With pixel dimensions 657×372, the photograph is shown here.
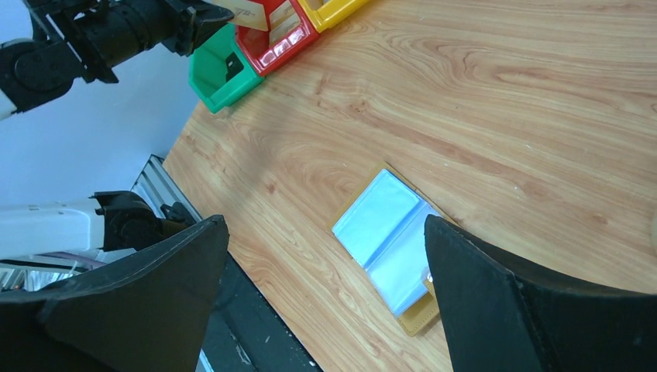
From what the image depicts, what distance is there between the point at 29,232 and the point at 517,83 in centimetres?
55.6

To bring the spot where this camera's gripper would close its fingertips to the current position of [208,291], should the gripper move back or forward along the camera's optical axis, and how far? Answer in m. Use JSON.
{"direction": "back", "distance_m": 0.024}

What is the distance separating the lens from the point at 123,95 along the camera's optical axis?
666mm

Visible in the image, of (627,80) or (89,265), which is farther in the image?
(89,265)

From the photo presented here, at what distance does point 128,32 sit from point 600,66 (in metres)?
0.49

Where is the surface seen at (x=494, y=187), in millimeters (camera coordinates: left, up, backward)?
(-156, -3, -305)

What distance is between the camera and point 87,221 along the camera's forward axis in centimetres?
41.2

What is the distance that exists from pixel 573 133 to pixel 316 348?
32.4 cm

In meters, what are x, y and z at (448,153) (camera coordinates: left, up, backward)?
(-0.128, 0.031, -0.342)

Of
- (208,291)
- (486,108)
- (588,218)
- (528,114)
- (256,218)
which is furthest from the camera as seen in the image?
(256,218)

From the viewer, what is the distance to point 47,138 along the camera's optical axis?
0.62 m

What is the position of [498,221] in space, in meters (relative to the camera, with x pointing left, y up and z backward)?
(-0.155, -0.033, -0.295)

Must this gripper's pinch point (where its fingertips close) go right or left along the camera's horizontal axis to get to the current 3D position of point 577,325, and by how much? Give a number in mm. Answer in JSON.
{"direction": "right", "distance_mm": 50}

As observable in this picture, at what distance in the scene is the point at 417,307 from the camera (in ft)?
0.99

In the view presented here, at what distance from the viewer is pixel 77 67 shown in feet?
1.16

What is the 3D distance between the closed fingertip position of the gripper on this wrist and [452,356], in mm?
74

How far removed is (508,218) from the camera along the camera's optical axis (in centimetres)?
29.1

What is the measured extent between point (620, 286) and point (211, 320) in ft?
1.47

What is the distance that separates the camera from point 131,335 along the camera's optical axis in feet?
0.25

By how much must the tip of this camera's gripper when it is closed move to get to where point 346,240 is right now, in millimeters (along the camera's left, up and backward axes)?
(-30, -44, -218)

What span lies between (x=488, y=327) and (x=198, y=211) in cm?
55.4

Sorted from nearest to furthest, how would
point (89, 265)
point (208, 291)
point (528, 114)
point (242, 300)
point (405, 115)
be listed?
1. point (208, 291)
2. point (528, 114)
3. point (405, 115)
4. point (242, 300)
5. point (89, 265)

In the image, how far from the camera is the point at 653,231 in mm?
233

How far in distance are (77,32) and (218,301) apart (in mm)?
366

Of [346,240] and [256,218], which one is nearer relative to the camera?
[346,240]

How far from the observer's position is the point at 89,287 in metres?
0.07

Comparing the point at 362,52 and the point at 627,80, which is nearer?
the point at 627,80
